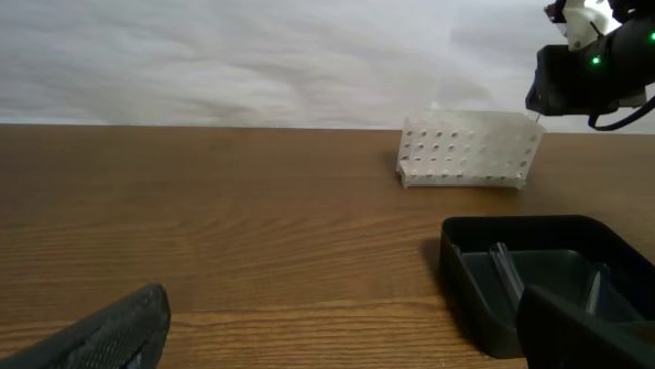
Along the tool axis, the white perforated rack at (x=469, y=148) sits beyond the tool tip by 38.2 cm.
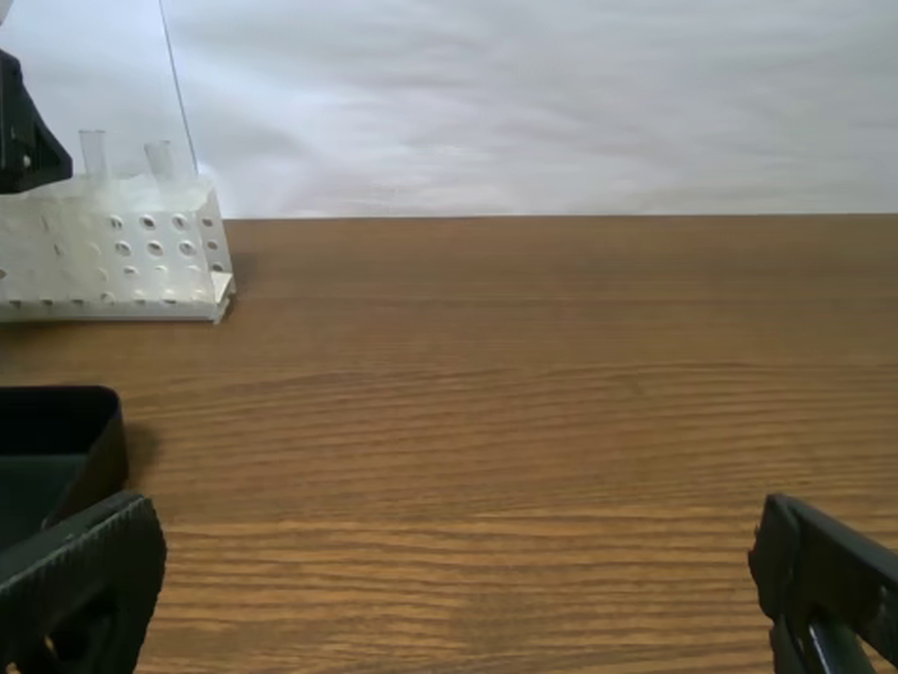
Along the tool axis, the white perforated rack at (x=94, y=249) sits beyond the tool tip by 30.2 cm.
